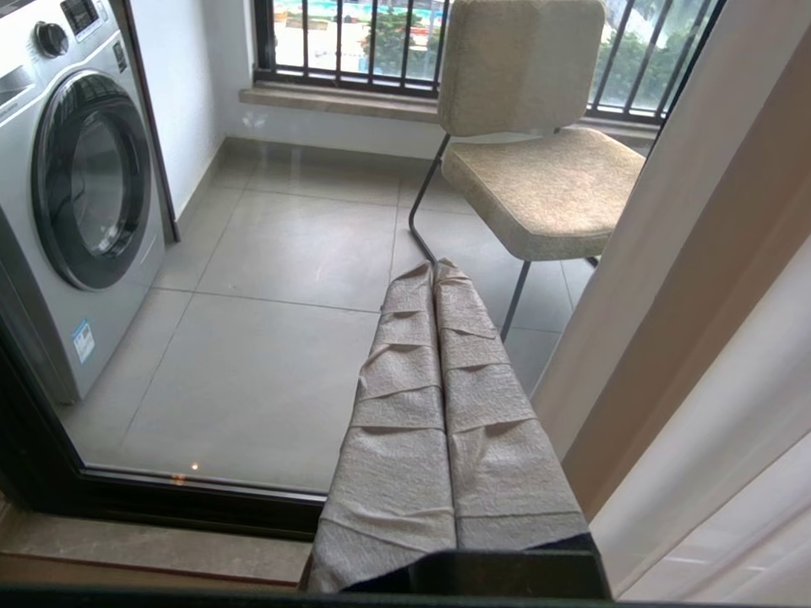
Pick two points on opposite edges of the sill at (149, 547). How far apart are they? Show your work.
Physical size ≈ 7.4 cm
Edge pixels: (148, 568), (152, 526)
Size in the image = sqrt((152 - 148)^2 + (568 - 526)^2) = 42 px
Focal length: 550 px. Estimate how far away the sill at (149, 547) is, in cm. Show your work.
Distance = focal length * physical size / size in the image = 550 * 7.4 / 42 = 96.9 cm
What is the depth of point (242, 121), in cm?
188.2
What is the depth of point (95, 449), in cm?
119.0
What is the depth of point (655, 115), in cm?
189.5
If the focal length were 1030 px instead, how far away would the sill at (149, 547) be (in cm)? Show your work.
Distance = focal length * physical size / size in the image = 1030 * 7.4 / 42 = 181.5 cm
